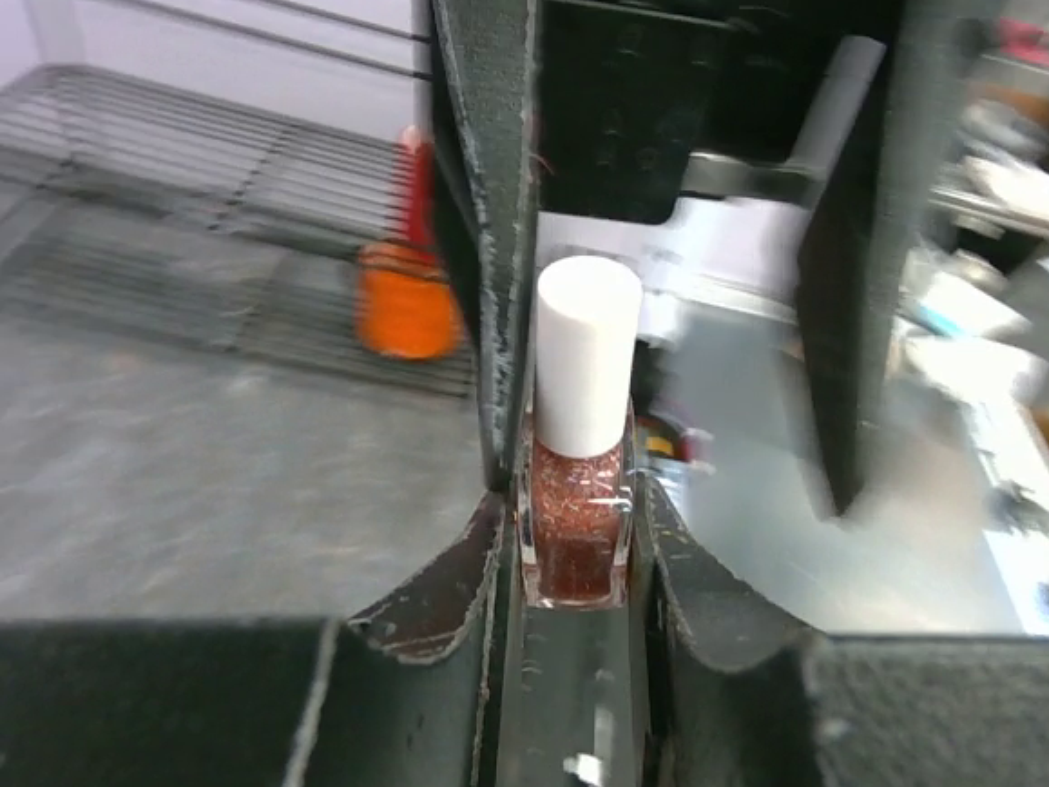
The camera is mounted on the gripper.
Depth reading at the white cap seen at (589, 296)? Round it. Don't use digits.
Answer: Four inches.
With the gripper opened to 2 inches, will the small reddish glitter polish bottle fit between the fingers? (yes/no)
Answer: Yes.
